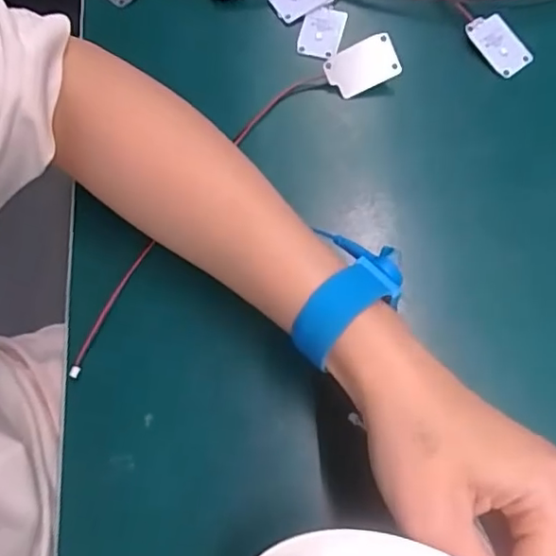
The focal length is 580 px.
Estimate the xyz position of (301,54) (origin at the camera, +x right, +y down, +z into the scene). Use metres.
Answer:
(0.014, -0.135, 0.350)

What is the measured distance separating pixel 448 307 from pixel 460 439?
0.14 meters

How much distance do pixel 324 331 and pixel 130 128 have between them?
0.12 m

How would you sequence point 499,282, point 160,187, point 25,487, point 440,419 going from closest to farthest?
point 440,419, point 160,187, point 499,282, point 25,487

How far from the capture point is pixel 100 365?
0.28 metres

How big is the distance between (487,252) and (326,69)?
0.14m

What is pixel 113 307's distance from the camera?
0.942ft

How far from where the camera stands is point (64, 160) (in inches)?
11.35

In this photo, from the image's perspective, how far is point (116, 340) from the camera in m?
0.29

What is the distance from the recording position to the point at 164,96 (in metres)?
0.27

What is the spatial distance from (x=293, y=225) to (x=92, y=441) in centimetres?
14.2

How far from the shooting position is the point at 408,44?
0.36 meters

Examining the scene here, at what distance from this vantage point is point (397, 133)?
33.6cm

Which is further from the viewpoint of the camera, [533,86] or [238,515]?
[533,86]

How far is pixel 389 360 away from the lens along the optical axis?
8.67 inches

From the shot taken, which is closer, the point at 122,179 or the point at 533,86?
the point at 122,179

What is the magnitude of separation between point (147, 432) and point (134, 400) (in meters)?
0.02

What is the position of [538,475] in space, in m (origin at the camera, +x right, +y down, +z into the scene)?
(0.086, 0.065, 0.192)

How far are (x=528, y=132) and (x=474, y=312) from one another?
0.351ft

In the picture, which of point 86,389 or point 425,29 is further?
point 425,29

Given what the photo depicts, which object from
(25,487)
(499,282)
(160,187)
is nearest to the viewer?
(160,187)

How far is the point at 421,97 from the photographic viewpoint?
342mm

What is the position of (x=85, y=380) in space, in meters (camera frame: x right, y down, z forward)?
(-0.093, 0.050, 0.283)
